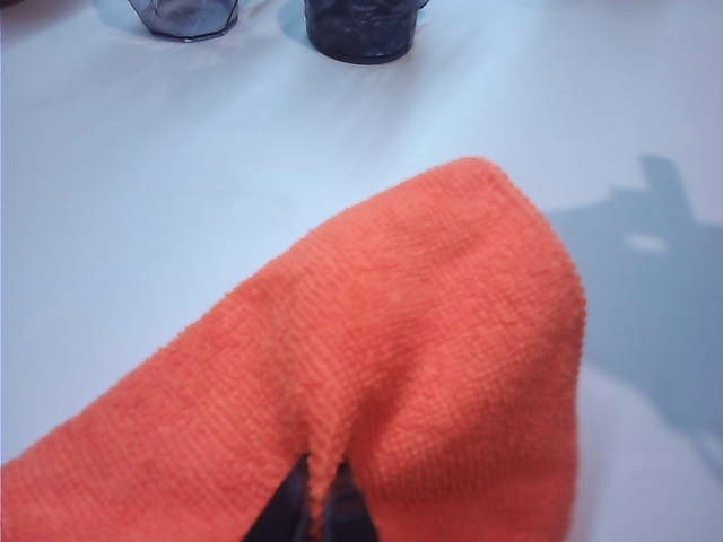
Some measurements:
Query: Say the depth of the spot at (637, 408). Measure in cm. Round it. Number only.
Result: 20
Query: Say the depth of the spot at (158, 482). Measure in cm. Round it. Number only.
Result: 12
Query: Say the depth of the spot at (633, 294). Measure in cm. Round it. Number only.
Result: 23
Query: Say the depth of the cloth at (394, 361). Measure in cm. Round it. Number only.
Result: 12
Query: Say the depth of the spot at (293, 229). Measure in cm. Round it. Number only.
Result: 24
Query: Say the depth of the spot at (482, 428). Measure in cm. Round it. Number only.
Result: 12
